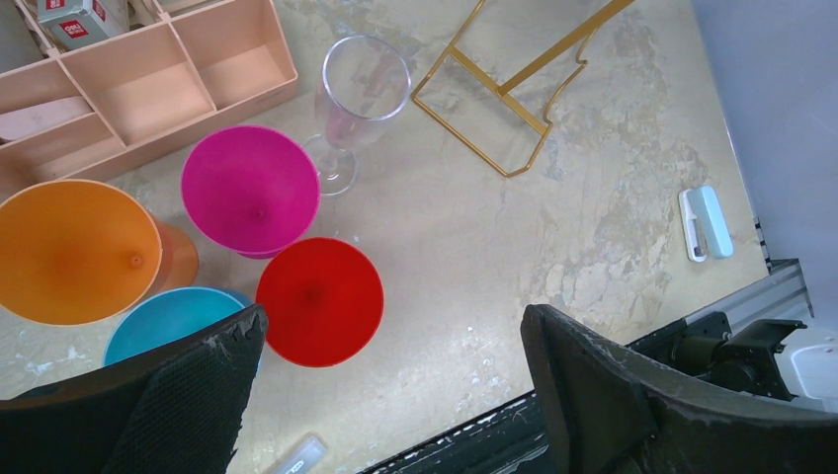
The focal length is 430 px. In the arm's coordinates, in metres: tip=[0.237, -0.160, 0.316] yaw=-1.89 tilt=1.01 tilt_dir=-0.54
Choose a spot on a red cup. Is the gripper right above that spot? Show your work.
Red cup: at (319, 301)
Going straight down, the gripper lands at: (340, 308)
Gap right in the picture: about -0.014 m
Gap up in the picture: about 0.004 m
Picture right, in the arm's axes = (cos(yaw), sin(yaw)) = (cos(-1.89), sin(-1.89)) = (-0.314, -0.949)
Picture up, in the arm's axes = (-sin(yaw), cos(yaw)) = (0.949, -0.314)
Move = gap right * picture right + gap up * picture up = -0.014 * (-0.314, -0.949) + 0.004 * (0.949, -0.314) = (0.008, 0.012) m
Target = tip + move = (0.237, -0.160) + (0.008, 0.012) = (0.245, -0.148) m
Length of the move = sqrt(0.008^2 + 0.012^2) = 0.014 m
Lined up (within 0.02 m)? 0.014 < 0.02, so yes
